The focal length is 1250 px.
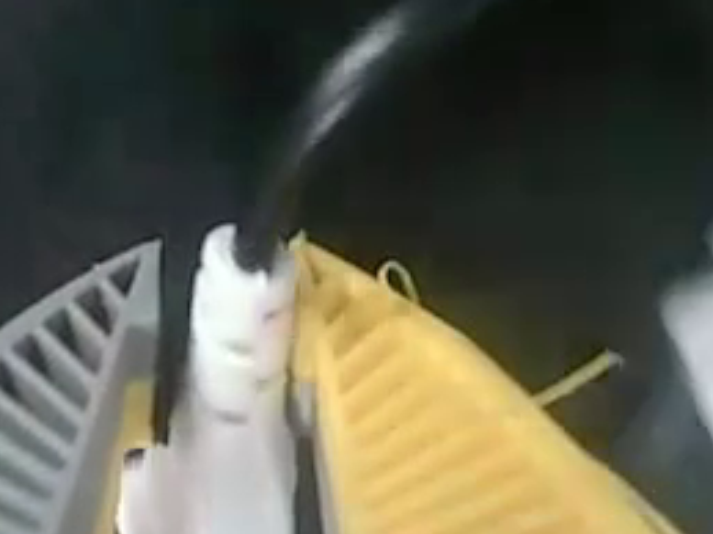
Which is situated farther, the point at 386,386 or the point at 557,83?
the point at 557,83

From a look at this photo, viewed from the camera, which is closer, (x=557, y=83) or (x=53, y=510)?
(x=53, y=510)

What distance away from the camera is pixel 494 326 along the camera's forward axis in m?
0.16

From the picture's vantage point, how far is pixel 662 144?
0.473ft

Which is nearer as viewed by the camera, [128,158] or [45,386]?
[45,386]

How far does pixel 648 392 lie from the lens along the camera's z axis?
16.2cm

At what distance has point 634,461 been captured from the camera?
0.552 ft

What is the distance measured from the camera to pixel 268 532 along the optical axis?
0.13 metres

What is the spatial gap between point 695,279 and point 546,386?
0.02m

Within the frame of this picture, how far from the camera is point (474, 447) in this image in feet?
0.34

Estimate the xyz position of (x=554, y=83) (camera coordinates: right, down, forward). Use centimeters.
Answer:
(2.2, -2.1, 14.1)

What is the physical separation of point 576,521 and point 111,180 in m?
0.07

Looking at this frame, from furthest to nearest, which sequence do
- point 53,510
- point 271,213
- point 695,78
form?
1. point 695,78
2. point 271,213
3. point 53,510

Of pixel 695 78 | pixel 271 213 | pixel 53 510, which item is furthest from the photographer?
pixel 695 78

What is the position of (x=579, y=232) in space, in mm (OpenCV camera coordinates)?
(27, -4, 151)

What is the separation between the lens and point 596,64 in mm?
139

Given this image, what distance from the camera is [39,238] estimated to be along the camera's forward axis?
0.497 ft

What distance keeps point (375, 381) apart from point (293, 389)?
0.01 meters

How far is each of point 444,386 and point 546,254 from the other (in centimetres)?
4.5

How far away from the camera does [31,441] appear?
0.332 ft

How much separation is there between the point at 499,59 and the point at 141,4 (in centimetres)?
4.1

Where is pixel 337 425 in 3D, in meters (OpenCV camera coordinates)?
(-0.002, 0.013, 0.110)
